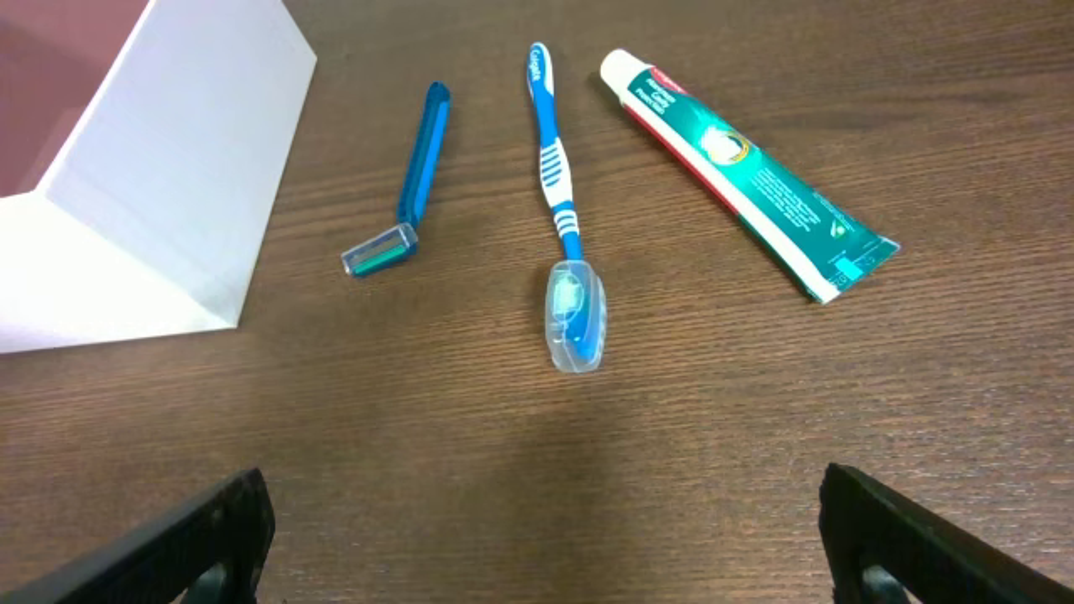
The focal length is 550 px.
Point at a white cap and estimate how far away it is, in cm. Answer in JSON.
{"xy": [621, 66], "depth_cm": 24.3}
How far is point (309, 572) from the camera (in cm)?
18.2
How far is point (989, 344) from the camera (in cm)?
17.3
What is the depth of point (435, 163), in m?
0.262
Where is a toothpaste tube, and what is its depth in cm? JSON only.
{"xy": [826, 245], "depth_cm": 19.1}
